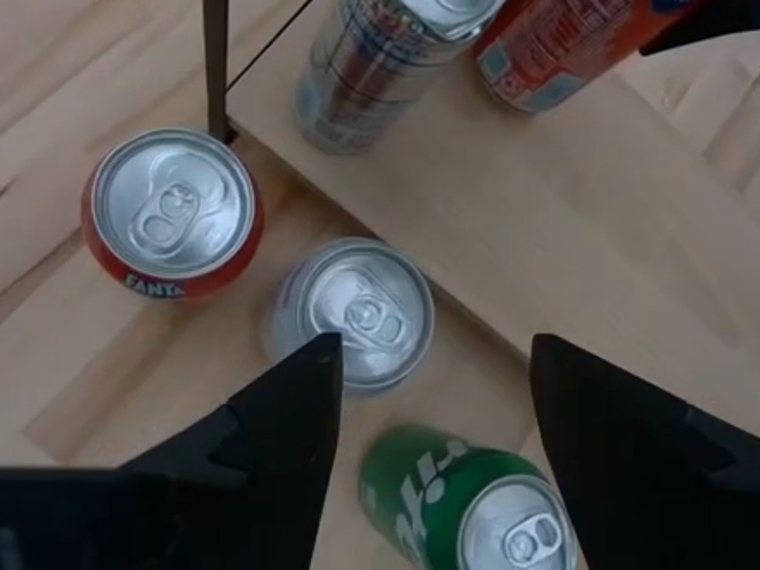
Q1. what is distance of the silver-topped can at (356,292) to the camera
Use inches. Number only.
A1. 8.5

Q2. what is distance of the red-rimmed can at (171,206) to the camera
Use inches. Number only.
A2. 7.7

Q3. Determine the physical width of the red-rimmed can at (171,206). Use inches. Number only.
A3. 2.4

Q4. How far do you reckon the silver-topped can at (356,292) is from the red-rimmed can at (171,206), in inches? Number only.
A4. 2.9

